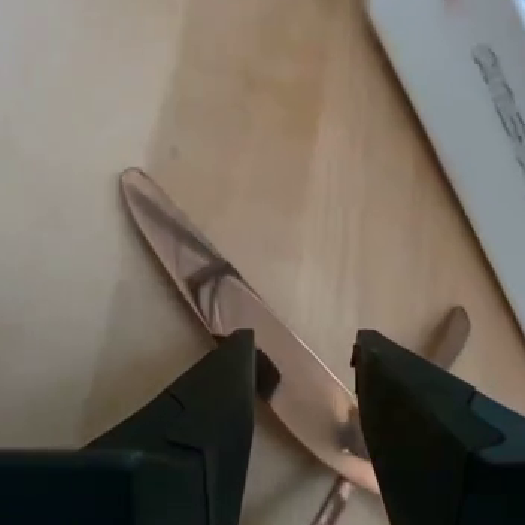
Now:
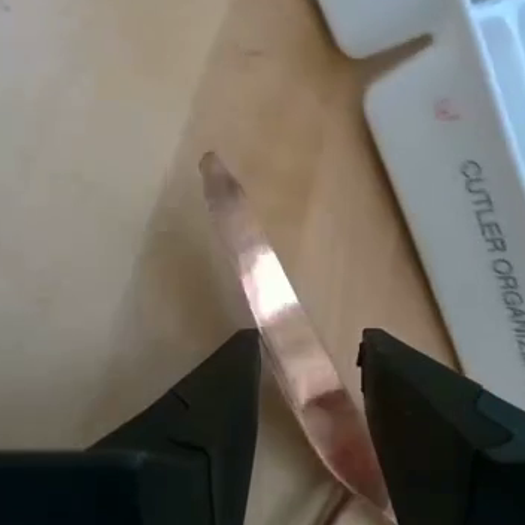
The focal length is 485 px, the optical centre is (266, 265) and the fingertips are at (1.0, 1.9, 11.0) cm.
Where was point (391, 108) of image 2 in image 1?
out of view
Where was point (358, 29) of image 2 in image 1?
out of view
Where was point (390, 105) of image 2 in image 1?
out of view
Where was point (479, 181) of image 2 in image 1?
[496, 68]
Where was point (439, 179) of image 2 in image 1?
[454, 74]
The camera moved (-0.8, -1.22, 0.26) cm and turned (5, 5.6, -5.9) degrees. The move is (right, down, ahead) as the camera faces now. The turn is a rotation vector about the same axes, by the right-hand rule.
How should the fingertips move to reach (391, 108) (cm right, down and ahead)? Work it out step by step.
Same point in image 1: out of view, so can't triangulate
Depth: about 16.1 cm
Right of the camera = (x - centre x) * depth / focal length = (391 - 266) * 16.1 / 485 = 4.1 cm
Down from the camera = (y - centre y) * depth / focal length = (108 - 265) * 16.1 / 485 = -5.2 cm
From the fingertips = (right, down, depth) - fingertips = (4.1, -5.2, 16.1) - (1.0, 1.9, 11.0) = (3.1, -7.1, 5.1) cm
If I closed now, would that point be between the fingertips? no
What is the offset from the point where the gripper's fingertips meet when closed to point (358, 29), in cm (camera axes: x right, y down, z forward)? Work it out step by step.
Same point in image 1: out of view, so can't triangulate
Depth: about 15.5 cm
Right of the camera = (x - centre x) * depth / focal length = (358 - 266) * 15.5 / 485 = 2.9 cm
Down from the camera = (y - centre y) * depth / focal length = (29 - 265) * 15.5 / 485 = -7.5 cm
From the fingertips = (right, down, depth) - fingertips = (2.9, -7.5, 15.5) - (1.0, 1.9, 11.0) = (1.9, -9.4, 4.5) cm
If I closed now, would that point be between the fingertips? no
